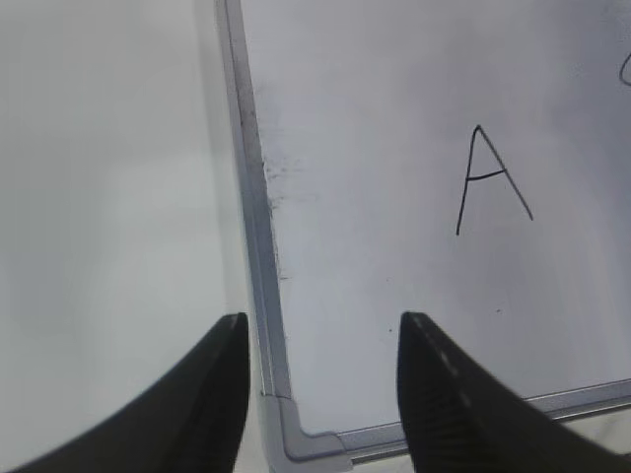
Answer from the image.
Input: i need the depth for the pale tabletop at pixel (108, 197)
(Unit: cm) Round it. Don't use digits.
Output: thirty-one centimetres
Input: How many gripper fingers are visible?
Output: Two
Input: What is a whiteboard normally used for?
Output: Writing and drawing with erasable markers
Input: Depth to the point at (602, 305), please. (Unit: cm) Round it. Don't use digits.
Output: thirty-four centimetres
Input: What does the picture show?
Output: A whiteboard with a grey frame and dark handwritten marks lies on a pale surface, with two dark gripper fingers at the bottom of the view.
